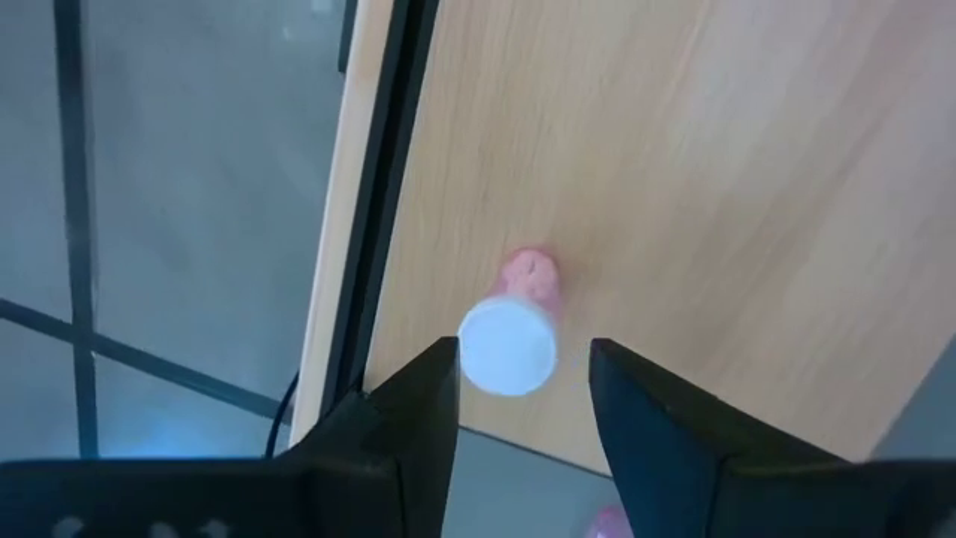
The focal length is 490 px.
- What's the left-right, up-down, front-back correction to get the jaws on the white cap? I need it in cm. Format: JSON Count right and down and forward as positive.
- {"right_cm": -0.4, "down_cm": -0.1, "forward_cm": 1.2}
